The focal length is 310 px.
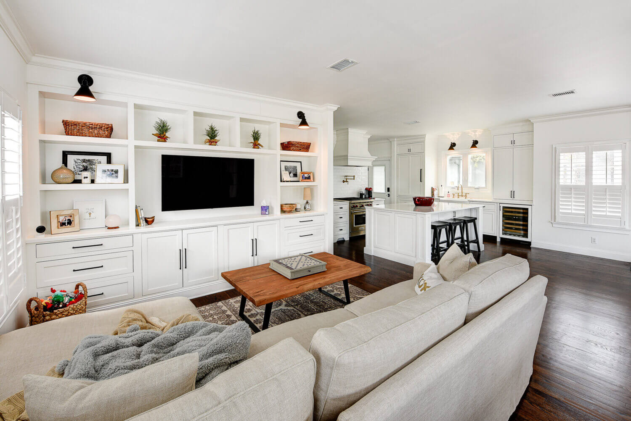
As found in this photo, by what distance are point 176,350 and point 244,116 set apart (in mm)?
3385

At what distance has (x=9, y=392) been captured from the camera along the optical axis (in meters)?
1.35

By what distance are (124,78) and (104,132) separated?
24.0 inches

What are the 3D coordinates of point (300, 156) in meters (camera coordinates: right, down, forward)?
(-0.24, -0.84, 4.79)

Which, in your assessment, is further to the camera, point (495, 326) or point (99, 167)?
point (99, 167)

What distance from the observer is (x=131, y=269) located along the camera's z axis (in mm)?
3201

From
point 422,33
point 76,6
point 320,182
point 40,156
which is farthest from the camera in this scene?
point 320,182

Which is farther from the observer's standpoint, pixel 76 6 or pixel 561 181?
pixel 561 181

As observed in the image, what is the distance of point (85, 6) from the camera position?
2.04 meters

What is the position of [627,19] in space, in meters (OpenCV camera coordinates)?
(2.30, -1.40, 2.25)

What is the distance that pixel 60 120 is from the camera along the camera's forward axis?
315cm

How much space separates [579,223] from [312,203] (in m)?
4.72

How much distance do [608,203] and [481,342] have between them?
5.63 meters

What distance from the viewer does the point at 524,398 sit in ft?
6.41

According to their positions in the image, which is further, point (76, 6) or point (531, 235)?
point (531, 235)

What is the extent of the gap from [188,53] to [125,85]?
97 centimetres

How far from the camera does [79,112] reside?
324 cm

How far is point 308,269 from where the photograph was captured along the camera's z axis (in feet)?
9.50

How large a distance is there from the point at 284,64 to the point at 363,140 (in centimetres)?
449

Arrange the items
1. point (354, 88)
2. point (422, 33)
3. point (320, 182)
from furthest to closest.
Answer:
point (320, 182), point (354, 88), point (422, 33)

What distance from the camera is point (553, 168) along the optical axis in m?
5.60

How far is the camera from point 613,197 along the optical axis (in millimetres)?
5031

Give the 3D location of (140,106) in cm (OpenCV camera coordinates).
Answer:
(-197, -117, 345)
